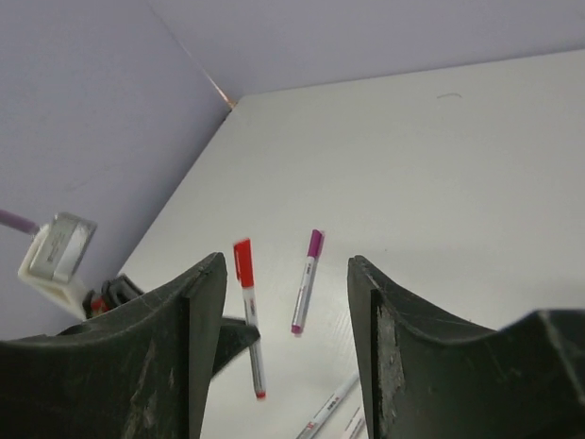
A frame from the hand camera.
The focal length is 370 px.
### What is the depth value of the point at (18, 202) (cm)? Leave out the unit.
61.9

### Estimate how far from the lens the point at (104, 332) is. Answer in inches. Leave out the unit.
2.6

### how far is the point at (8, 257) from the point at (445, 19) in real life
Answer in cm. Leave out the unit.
77.4

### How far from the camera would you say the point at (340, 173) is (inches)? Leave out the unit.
22.1

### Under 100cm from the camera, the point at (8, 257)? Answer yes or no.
Yes

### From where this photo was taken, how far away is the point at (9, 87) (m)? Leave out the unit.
0.592

